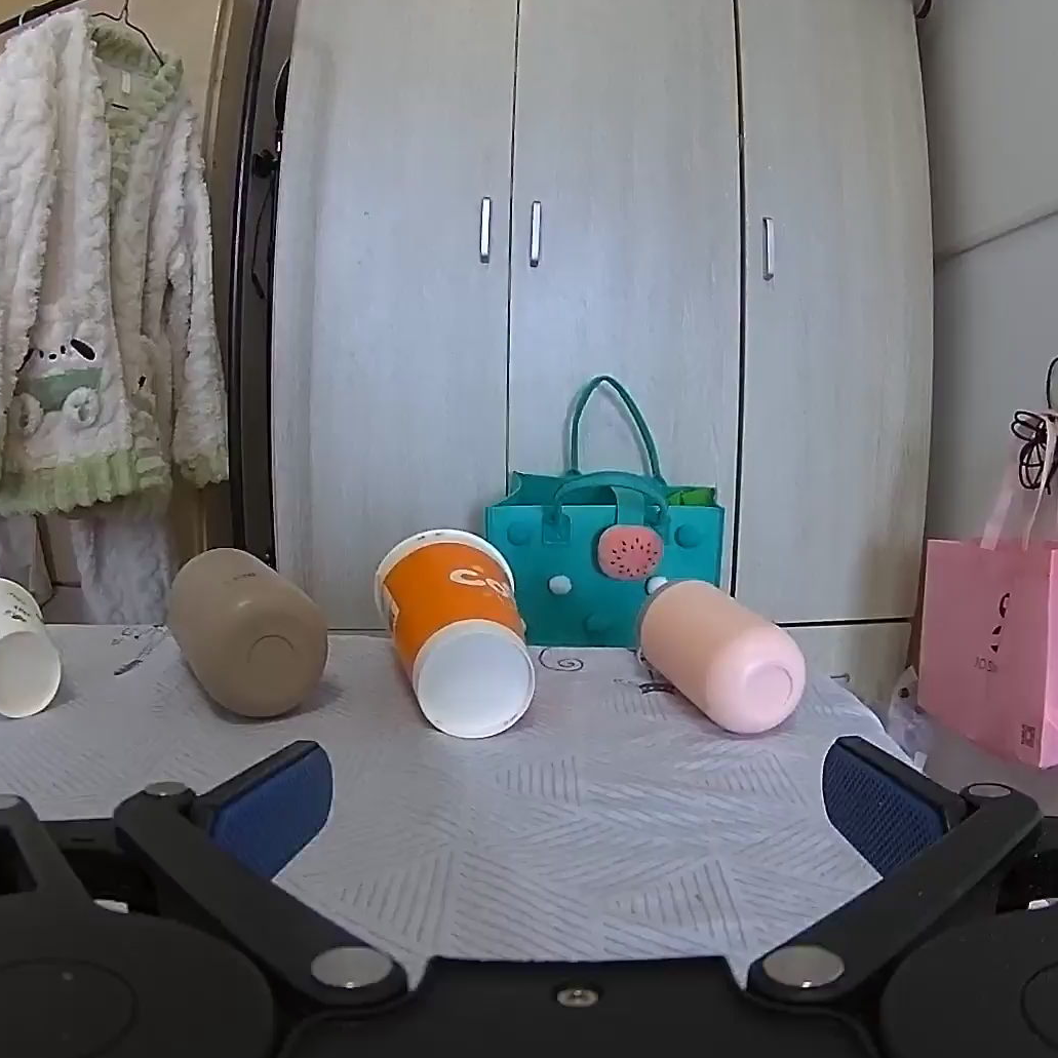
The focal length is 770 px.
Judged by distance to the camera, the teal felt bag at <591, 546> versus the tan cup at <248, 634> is farther.
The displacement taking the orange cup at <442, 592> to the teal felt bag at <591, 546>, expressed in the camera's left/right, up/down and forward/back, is 93 mm to the right, 43 mm up and 534 mm forward.
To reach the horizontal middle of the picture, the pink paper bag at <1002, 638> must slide left.
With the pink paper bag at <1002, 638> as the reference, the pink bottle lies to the left in the picture.
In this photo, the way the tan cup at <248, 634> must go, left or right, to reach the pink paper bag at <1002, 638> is right.
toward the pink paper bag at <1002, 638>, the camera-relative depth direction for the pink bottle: farther
